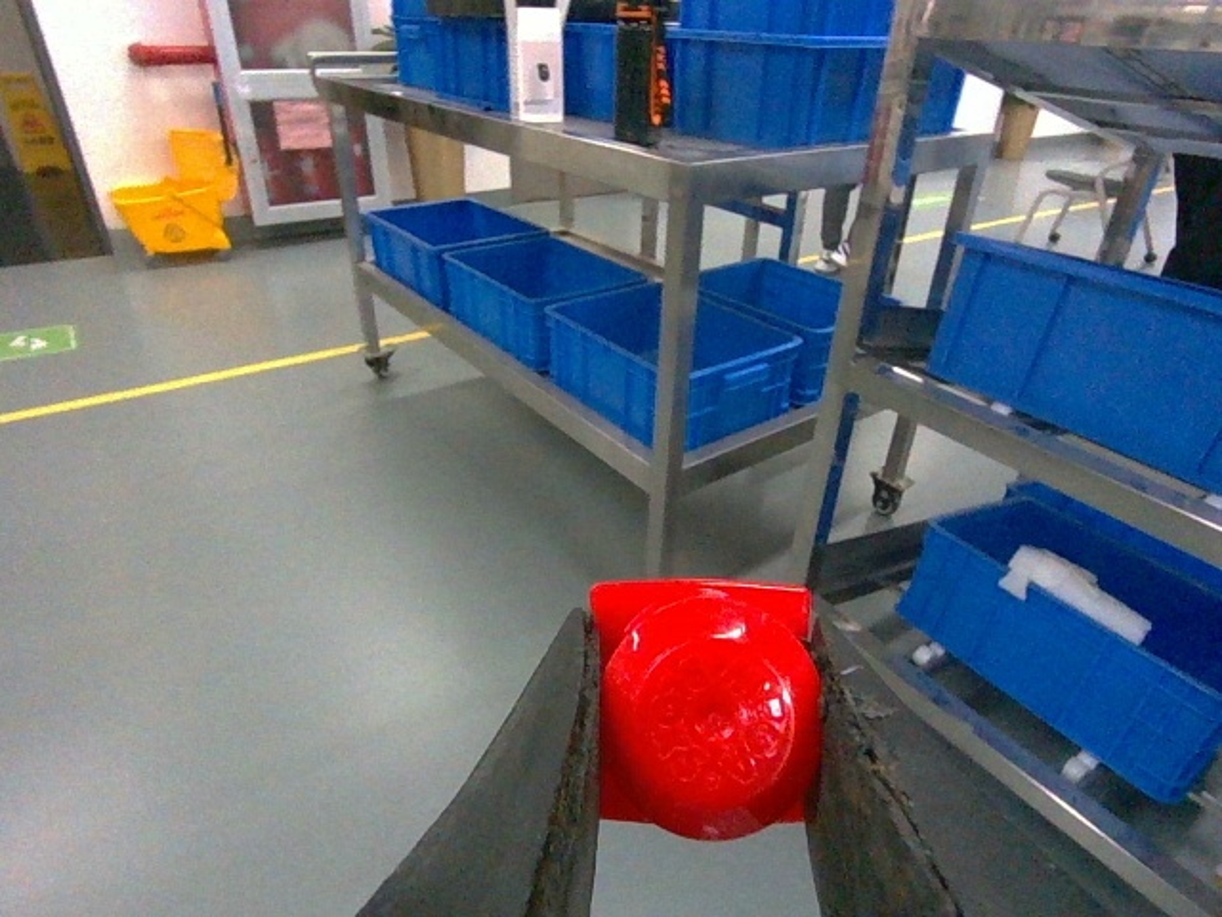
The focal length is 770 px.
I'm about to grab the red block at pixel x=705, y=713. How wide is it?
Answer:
24 mm
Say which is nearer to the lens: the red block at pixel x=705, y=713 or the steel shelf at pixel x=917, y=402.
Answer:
the red block
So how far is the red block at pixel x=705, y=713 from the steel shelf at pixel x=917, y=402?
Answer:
960 mm
